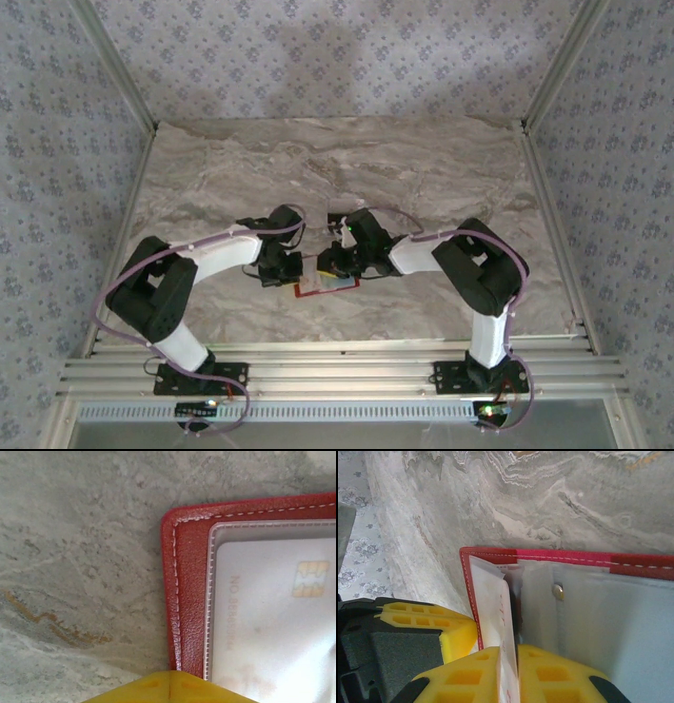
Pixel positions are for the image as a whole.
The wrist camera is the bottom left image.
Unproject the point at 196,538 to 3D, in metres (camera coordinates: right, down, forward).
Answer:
(0.008, -0.011, 0.072)

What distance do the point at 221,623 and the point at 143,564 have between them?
32mm

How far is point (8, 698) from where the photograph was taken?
8.2cm

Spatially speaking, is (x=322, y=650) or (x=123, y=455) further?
(x=322, y=650)

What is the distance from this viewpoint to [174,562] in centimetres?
7.4

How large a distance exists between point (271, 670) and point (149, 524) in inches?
2.69

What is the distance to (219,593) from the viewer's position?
0.079 metres

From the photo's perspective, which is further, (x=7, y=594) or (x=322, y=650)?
(x=322, y=650)

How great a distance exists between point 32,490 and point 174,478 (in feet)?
0.113

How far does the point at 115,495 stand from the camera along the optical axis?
0.065m

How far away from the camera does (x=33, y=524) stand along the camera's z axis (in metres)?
0.064

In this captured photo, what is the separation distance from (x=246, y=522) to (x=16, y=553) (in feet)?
0.202

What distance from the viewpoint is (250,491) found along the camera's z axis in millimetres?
72

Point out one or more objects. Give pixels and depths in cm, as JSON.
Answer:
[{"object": "whitish card", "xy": [274, 628], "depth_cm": 8.5}]

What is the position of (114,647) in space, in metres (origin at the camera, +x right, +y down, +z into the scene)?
(-0.018, 0.023, 0.083)

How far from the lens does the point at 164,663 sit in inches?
3.56

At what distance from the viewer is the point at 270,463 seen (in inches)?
2.78
